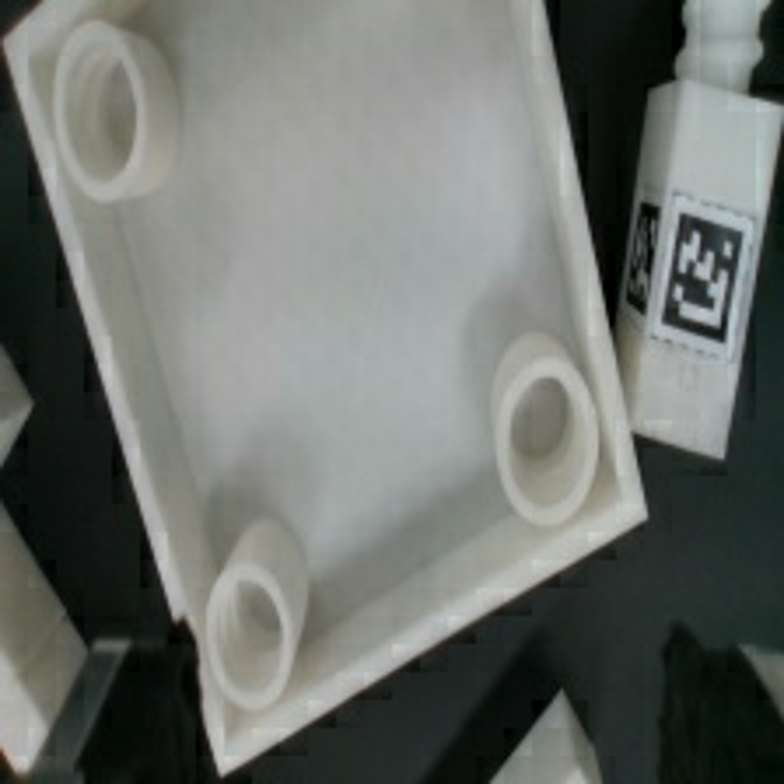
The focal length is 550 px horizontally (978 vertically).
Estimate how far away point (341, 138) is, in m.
0.20
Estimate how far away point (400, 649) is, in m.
0.20
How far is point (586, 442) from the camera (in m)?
0.18
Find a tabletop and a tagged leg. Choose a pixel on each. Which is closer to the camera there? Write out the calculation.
Tabletop: pixel (334, 334), depth ~ 21.4 cm
Tagged leg: pixel (701, 253), depth ~ 17.1 cm
Depths: 17.1 < 21.4
Closer: tagged leg
